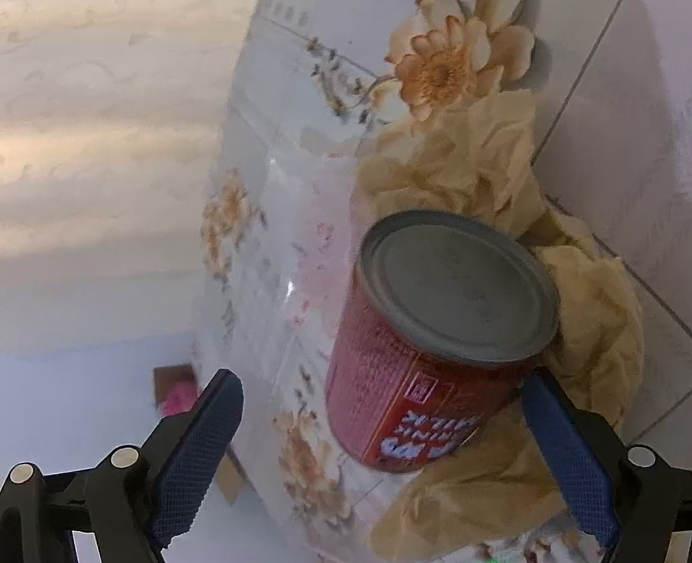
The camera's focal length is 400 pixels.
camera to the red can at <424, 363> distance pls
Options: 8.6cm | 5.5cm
8.6cm

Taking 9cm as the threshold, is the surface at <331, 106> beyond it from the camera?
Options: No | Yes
Yes

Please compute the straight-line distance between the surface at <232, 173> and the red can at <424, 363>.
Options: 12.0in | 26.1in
12.0in

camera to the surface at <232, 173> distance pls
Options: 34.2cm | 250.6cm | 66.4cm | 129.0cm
34.2cm

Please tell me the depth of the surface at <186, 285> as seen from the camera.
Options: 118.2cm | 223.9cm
118.2cm

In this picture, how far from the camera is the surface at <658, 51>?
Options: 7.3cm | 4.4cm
7.3cm

